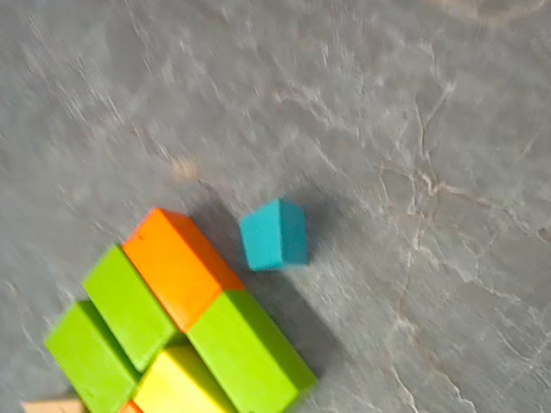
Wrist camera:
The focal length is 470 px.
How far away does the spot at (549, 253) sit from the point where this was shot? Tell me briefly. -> 21.6 cm from the camera.
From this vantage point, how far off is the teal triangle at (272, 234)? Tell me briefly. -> 24.3 cm or so.
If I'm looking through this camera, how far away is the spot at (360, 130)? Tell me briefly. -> It's 26.3 cm away.
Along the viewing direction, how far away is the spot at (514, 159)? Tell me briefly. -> It's about 22.9 cm away.
